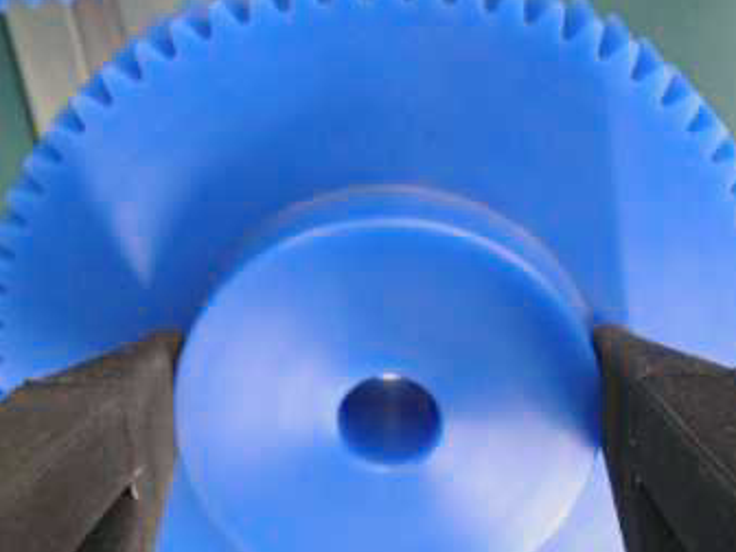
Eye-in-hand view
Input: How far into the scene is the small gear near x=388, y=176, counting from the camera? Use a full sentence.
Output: The small gear near x=388, y=176 sits 16.2 cm from the camera.
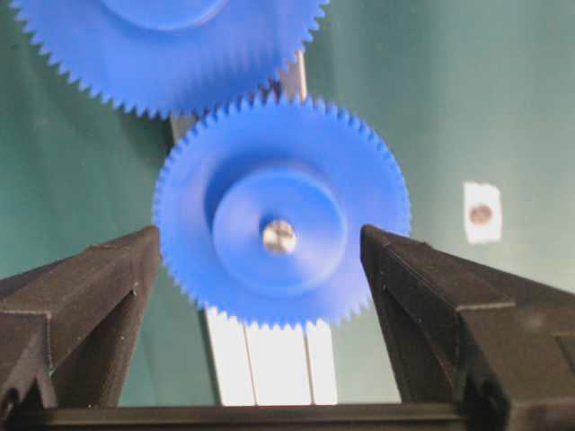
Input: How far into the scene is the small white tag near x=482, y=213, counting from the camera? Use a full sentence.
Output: The small white tag near x=482, y=213 sits 29.5 cm from the camera.
